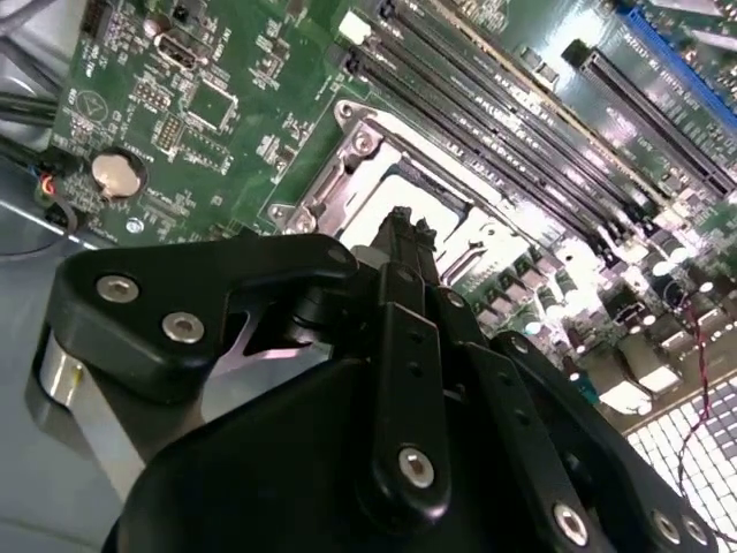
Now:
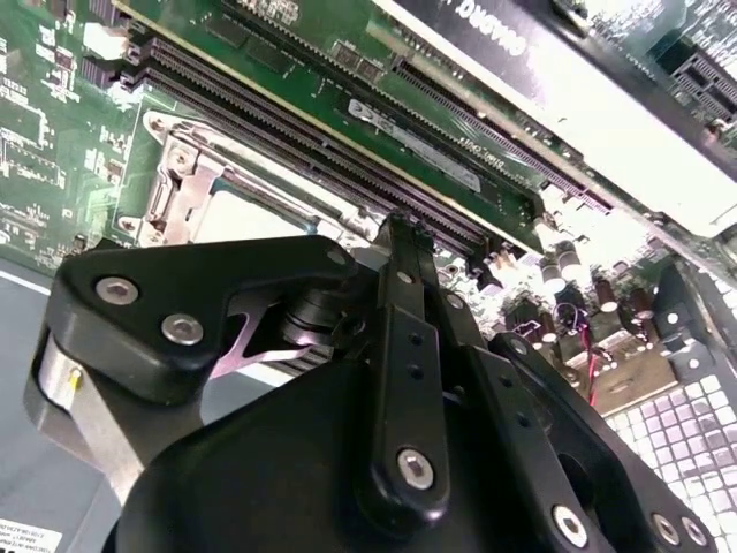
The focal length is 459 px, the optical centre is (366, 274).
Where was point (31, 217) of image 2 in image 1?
[177, 204]
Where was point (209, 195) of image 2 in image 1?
[379, 180]
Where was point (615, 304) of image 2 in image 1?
[711, 285]
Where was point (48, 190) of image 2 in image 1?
[208, 176]
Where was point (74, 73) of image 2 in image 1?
[284, 62]
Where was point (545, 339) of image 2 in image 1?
[645, 321]
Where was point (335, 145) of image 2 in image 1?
[506, 136]
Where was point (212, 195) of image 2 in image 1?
[382, 180]
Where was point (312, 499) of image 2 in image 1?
on the gripper
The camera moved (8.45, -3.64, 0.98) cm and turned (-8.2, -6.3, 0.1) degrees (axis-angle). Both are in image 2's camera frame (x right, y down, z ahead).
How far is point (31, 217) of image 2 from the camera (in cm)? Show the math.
Match in image 1: (177, 204)
Lens distortion: small
Without the rotation = (177, 204) rotated by (8.2, 6.3, -0.1) degrees = (229, 139)
Disparity in x = 229 - 31 = 198 px
Pixels from centre = 229 - 366 = -137 px
Depth = (focal length * move right - pixels from centre * move ahead) / disparity = (459 * 8.45 - (-137) * 0.98) / 198 = (3878.55 - (-134.26)) / 198 = 4012.81 / 198 = 20.3 cm
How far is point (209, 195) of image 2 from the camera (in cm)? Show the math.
Match in image 1: (379, 180)
Lens distortion: small
Without the rotation = (379, 180) rotated by (8.2, 6.3, -0.1) degrees = (431, 108)
Disparity in x = 431 - 209 = 222 px
Pixels from centre = 431 - 366 = 65 px
Depth = (focal length * move right - pixels from centre * move ahead) / disparity = (459 * 8.45 - 65 * 0.98) / 222 = (3878.55 - 63.7) / 222 = 3814.85 / 222 = 17.2 cm
